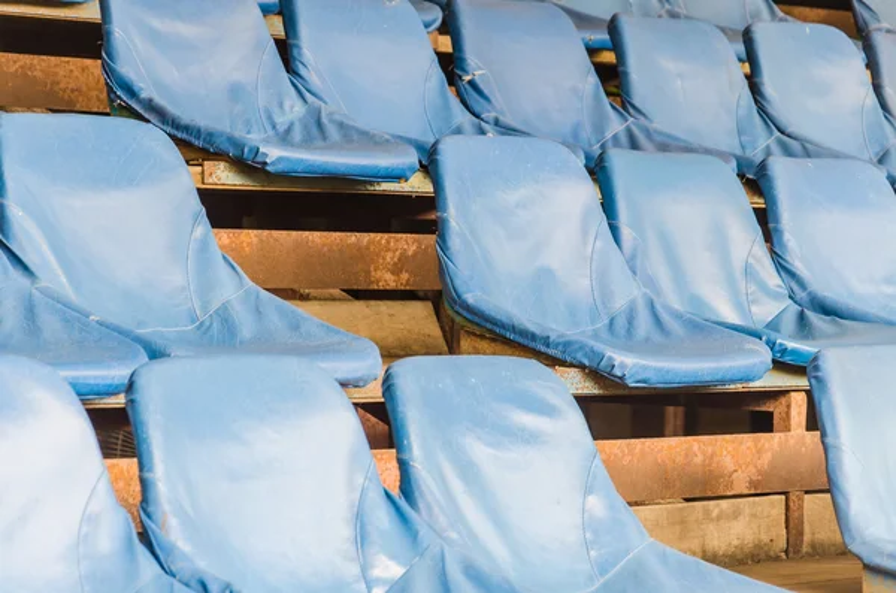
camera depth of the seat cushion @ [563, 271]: 3.39 m
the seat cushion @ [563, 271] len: 0.58 m
